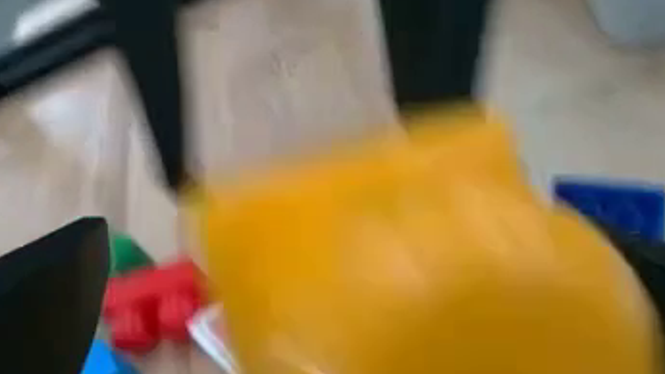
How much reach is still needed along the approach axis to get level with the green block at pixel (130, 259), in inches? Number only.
9.4
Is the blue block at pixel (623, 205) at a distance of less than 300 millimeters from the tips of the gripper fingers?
yep
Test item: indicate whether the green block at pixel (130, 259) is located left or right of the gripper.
left
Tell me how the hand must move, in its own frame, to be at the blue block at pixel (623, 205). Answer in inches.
right by 5.8, down by 2.8 and forward by 6.1
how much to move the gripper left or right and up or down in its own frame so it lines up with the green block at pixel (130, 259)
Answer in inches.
left by 3.9 and down by 6.0
